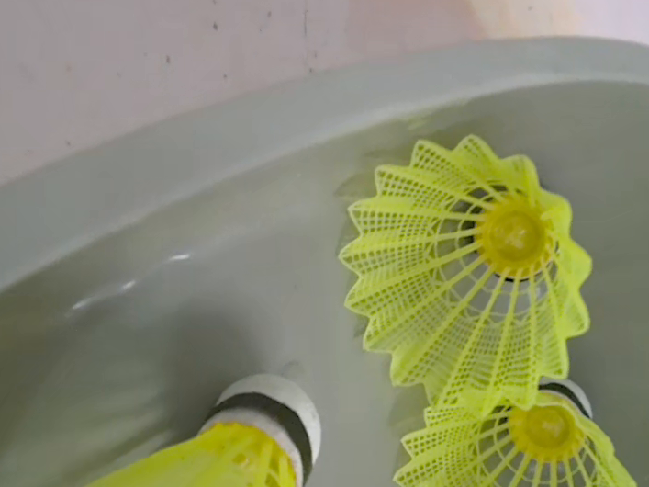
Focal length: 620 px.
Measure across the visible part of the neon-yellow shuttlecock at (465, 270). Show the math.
True size ≈ 5.9 cm
Edge pixels: (352, 270), (589, 270)
Size in the image = 589 - 352 = 237 px
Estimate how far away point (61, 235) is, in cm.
6.4
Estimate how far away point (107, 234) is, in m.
0.07
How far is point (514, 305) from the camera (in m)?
0.18
